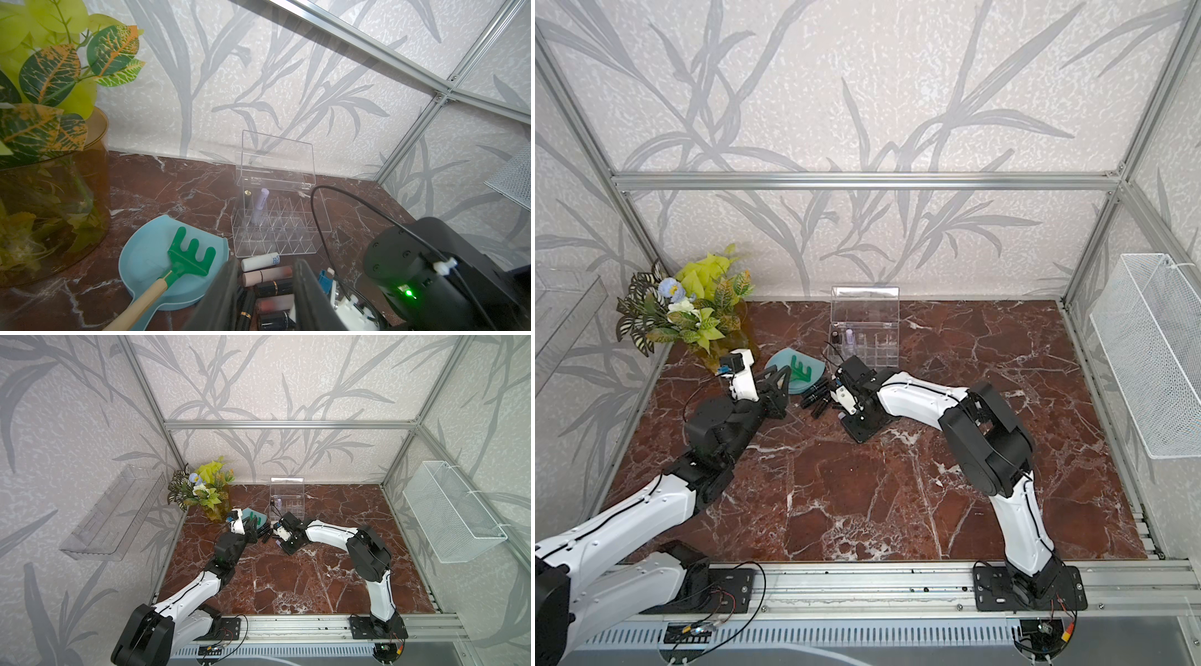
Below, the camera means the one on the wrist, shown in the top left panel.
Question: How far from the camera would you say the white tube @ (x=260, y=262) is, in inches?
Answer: about 12.5 in

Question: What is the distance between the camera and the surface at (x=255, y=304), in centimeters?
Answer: about 27.1 cm

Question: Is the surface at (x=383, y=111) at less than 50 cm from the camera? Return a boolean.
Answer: false

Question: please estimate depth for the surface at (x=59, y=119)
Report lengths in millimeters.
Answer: about 159 mm

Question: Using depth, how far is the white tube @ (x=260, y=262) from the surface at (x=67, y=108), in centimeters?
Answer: about 32.2 cm

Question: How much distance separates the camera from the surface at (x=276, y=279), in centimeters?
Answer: about 30.7 cm

